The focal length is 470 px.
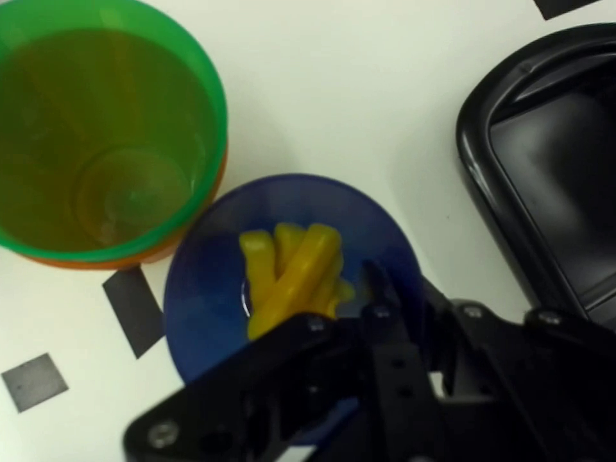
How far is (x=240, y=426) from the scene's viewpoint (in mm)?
89

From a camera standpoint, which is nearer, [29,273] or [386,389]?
[386,389]

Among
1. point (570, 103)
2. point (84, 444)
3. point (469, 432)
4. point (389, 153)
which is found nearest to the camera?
point (469, 432)

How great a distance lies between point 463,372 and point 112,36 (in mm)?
137

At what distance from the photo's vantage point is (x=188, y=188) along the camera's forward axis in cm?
20.5

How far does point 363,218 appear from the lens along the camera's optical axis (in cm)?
16.4

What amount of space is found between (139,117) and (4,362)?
115 mm

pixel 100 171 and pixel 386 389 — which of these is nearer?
pixel 386 389

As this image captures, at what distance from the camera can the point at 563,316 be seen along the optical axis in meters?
0.121

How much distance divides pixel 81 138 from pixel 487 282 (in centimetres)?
19.2

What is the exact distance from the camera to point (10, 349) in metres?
0.193

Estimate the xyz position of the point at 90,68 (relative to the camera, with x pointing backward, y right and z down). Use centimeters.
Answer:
(-15.5, -7.2, -5.4)

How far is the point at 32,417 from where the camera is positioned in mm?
189

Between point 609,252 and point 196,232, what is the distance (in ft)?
0.684

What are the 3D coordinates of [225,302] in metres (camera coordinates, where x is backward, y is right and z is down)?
(-0.161, -0.028, 0.025)

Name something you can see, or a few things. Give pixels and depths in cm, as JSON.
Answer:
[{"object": "blue cup", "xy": [210, 321], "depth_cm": 15.8}]

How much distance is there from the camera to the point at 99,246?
18.7 cm

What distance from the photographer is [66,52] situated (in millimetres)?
146
